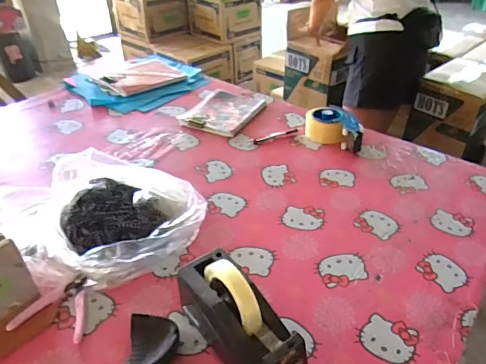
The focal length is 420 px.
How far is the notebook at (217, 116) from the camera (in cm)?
114.4
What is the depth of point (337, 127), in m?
1.027
